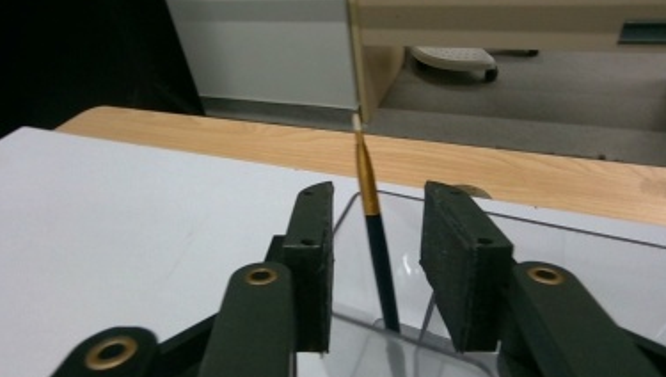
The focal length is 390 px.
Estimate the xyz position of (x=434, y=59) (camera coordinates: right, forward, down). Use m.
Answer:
(0.449, 1.692, -0.569)

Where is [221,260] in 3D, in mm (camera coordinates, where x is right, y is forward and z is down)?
(-81, 281, 52)

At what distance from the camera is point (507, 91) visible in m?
1.600

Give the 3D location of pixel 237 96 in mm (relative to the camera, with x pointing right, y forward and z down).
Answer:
(-415, 1691, -397)

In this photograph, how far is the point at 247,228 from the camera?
303 mm

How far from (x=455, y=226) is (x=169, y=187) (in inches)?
12.90

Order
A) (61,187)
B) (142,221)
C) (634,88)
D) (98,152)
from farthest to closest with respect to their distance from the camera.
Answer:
1. (634,88)
2. (98,152)
3. (61,187)
4. (142,221)

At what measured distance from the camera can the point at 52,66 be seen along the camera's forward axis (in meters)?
1.147

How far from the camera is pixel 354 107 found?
1515 mm

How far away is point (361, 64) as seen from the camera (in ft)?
4.613

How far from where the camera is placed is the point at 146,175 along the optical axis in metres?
0.379

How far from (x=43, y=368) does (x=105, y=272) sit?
0.071 metres

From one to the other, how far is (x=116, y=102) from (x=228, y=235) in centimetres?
128.1

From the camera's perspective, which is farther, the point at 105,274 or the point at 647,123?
the point at 647,123

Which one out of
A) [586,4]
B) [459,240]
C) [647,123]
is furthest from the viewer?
[647,123]

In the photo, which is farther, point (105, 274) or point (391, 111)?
point (391, 111)

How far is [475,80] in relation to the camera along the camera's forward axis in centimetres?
170.8

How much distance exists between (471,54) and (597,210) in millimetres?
1548

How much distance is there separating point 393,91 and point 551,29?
73.8cm

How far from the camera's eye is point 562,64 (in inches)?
67.55

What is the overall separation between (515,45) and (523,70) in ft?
2.125

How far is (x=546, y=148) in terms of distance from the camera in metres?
1.281

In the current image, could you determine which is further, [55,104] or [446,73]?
[446,73]
